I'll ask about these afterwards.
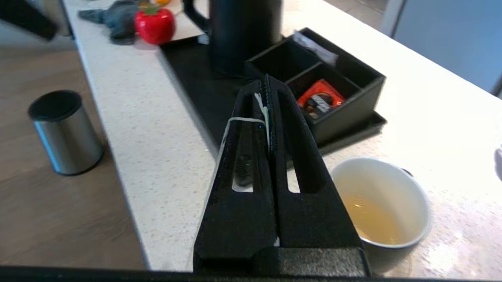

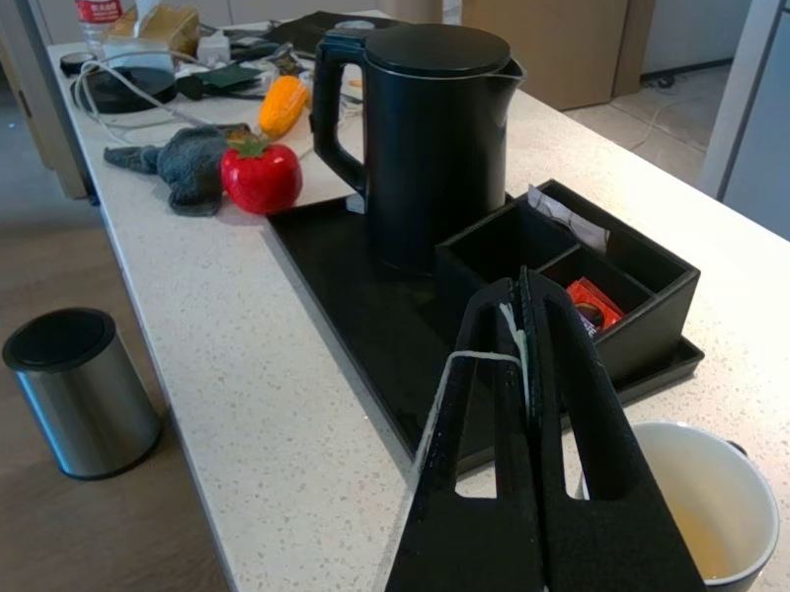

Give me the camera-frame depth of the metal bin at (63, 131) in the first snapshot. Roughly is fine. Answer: 1352 mm
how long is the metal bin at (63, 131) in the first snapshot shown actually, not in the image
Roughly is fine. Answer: 392 mm
